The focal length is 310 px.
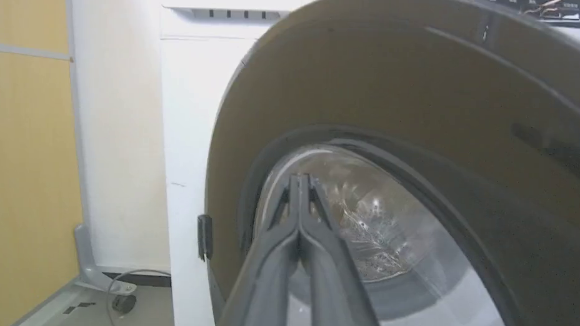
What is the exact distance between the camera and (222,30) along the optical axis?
1.366 feet

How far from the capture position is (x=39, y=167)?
855 millimetres

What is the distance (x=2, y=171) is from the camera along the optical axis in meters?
0.755

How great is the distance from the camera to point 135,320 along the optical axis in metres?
0.928

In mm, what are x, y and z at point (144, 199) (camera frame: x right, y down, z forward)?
(-480, 121, 1024)

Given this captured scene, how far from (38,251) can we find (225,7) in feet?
2.913

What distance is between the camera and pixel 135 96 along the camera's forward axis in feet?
3.129

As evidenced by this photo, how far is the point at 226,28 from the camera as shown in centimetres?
41.6

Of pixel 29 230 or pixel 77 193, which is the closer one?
pixel 29 230

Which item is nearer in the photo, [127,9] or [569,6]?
[569,6]

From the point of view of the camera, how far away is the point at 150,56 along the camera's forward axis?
36.45 inches

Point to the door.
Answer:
(470, 105)

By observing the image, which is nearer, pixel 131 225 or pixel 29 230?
pixel 29 230

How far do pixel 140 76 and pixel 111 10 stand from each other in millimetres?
203

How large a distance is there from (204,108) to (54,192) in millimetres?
766

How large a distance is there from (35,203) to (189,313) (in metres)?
0.666

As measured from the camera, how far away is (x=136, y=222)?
3.426 feet

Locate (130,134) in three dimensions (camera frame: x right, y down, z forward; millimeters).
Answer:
(-502, -89, 979)
